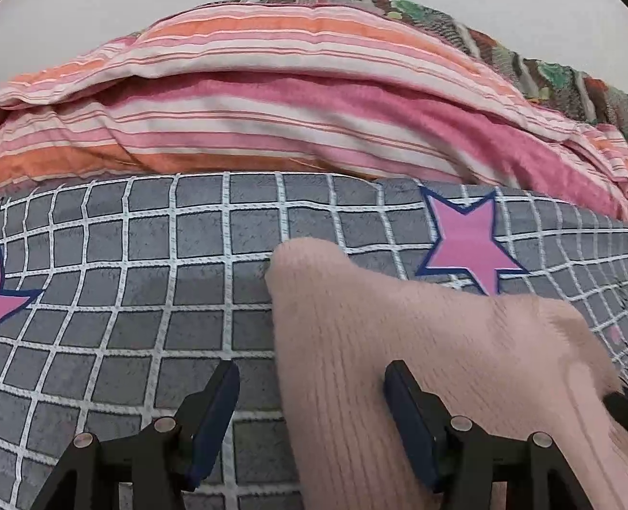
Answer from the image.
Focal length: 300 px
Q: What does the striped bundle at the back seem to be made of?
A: It looks like soft woven fabric, perhaps cotton.
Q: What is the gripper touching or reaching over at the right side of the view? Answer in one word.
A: Fabric
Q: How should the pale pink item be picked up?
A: Pinch a raised fold gently and lift slowly so the knit doesn't snag or stretch.
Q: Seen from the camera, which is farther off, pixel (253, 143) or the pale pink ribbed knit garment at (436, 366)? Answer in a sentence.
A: I'd go with pixel (253, 143).
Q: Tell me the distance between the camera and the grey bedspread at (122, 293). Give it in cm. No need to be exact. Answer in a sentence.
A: I'd estimate 18 cm.
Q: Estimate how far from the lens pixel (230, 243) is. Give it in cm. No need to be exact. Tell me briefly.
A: Roughly 21 cm.
